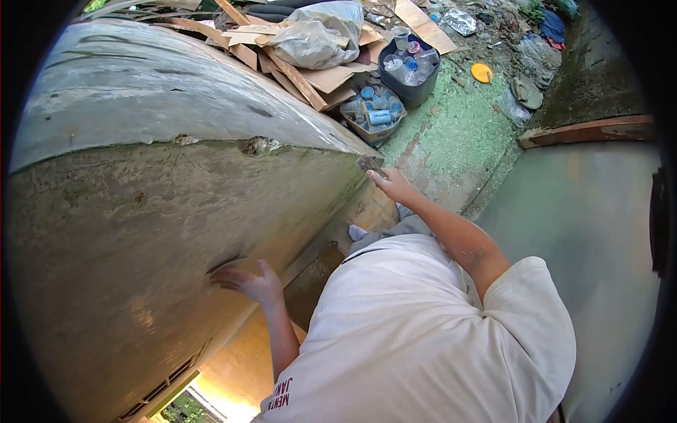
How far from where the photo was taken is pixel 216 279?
1.243 ft

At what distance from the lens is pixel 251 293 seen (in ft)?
1.414

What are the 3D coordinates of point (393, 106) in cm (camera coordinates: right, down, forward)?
(30.7, -62.0, 102.0)

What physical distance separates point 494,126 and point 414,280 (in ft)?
4.217

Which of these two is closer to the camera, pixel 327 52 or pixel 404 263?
pixel 404 263

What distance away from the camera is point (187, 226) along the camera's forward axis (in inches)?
7.88

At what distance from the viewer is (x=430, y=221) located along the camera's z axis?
0.431 meters

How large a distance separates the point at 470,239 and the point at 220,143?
399mm

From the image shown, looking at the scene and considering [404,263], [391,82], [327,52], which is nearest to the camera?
[404,263]

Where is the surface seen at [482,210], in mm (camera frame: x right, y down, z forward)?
(889, -70, 1101)

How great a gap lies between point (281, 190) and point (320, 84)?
73.2cm

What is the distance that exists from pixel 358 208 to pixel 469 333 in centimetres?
127.6

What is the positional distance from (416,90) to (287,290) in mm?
1406

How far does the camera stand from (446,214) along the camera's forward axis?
0.397m

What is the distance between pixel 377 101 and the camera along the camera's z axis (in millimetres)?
1037

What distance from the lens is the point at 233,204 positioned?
0.264m

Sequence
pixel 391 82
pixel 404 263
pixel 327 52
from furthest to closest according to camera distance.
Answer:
pixel 391 82 → pixel 327 52 → pixel 404 263

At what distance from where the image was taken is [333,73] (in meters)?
0.846

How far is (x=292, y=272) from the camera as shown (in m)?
2.088

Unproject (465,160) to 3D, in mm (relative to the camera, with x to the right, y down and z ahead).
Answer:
(788, -375, 1113)

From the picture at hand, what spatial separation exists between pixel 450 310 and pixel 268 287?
0.358m

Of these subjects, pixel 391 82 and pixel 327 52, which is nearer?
pixel 327 52
